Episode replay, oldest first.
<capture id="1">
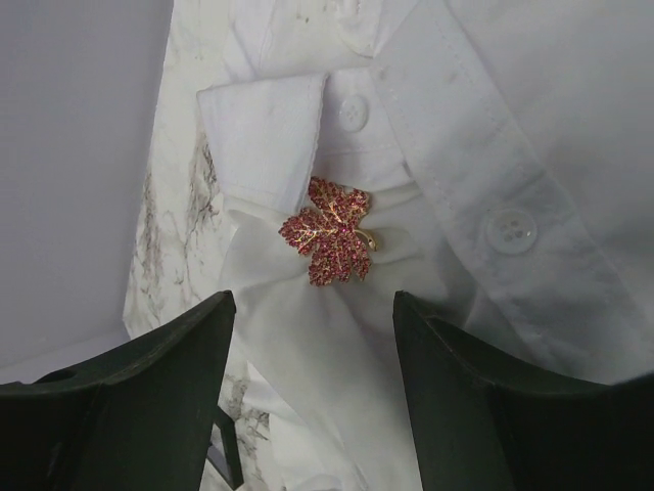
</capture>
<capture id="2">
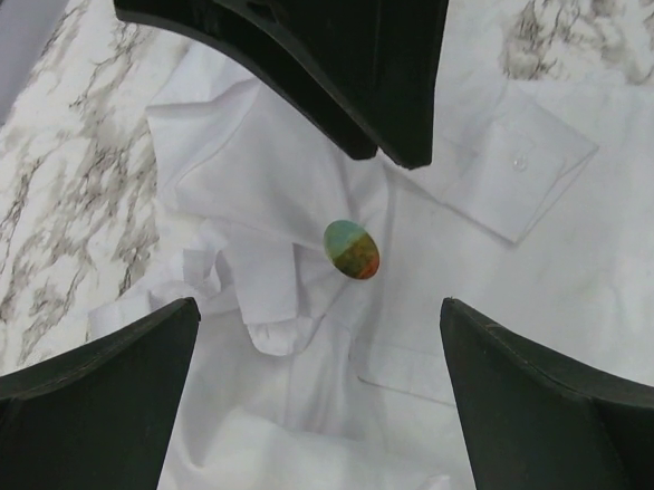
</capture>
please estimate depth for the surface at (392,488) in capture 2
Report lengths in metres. 0.218 m.
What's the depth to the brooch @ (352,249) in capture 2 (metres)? 0.282 m.
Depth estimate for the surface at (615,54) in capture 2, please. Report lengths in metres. 0.324 m.
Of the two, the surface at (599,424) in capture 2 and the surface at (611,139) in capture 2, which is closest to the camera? The surface at (599,424) in capture 2.
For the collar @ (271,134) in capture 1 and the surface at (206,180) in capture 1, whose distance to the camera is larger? The surface at (206,180) in capture 1.
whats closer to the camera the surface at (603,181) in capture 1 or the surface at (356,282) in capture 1 The surface at (603,181) in capture 1.
